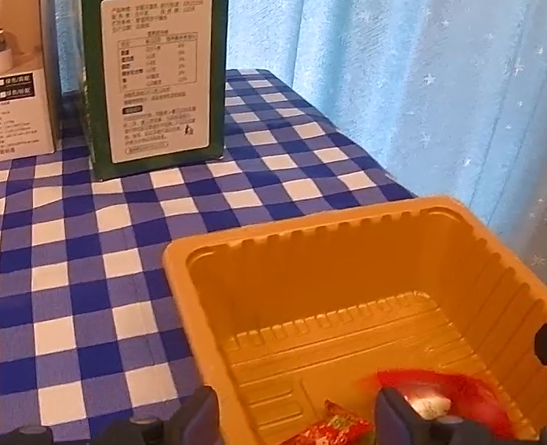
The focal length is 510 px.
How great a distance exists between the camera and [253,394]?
0.285 meters

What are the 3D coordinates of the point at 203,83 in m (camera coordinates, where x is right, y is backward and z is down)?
(-0.063, -0.445, -0.126)

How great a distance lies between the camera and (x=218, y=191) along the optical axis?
44.9 cm

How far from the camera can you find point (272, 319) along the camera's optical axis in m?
0.326

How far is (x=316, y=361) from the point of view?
1.013ft

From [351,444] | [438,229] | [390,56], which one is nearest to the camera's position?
[351,444]

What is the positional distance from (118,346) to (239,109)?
37.3 centimetres

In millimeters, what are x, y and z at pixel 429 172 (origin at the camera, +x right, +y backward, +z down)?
(285, -903, -95)

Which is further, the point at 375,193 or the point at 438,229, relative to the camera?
the point at 375,193

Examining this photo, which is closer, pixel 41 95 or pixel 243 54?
pixel 41 95

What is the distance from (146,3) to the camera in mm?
379

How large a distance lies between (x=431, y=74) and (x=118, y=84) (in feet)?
1.869

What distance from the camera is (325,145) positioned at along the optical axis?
0.536m

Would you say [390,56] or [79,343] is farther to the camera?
[390,56]

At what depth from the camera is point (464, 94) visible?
2.654 ft

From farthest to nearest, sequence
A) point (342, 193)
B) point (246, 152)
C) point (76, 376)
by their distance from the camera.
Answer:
1. point (246, 152)
2. point (342, 193)
3. point (76, 376)

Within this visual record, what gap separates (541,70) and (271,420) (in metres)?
0.843

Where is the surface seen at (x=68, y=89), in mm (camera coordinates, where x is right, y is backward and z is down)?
(-265, -607, -176)

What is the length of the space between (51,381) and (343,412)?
17.5 centimetres

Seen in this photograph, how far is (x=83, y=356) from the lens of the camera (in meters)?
0.297

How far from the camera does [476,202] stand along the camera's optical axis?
97.6cm

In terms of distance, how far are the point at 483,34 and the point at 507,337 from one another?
2.030 feet

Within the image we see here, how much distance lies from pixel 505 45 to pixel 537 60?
10.5cm
